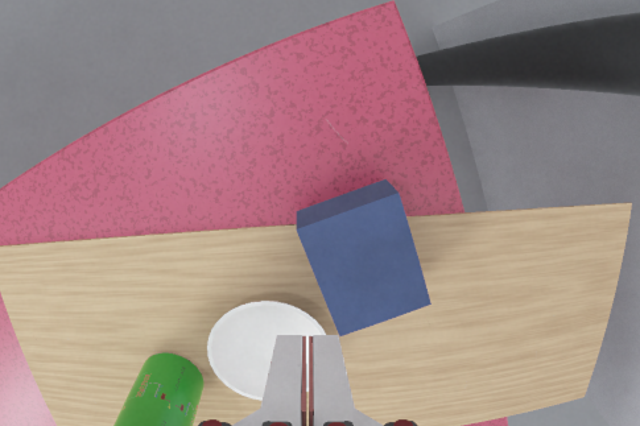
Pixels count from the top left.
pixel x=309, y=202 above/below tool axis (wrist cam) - Up: 1.3 cm.
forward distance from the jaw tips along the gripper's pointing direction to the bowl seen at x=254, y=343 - 15.2 cm.
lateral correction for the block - Right.
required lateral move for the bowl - Left.
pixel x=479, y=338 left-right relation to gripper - Right.
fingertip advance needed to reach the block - 11.9 cm.
